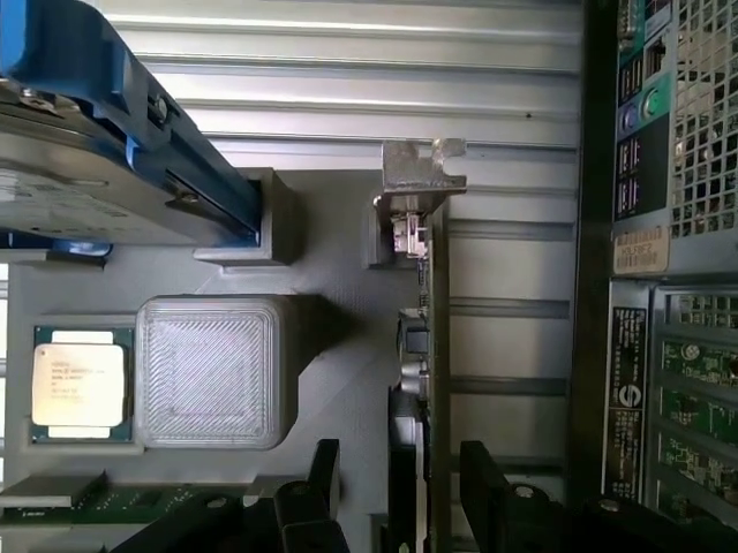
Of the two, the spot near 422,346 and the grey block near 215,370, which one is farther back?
The spot near 422,346
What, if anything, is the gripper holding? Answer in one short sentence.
The gripper does not appear to be holding anything.
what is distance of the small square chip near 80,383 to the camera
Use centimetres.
Approx. 20.3 centimetres
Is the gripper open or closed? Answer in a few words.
It is open.
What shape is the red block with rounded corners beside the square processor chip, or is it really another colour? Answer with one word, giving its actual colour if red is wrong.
Grey
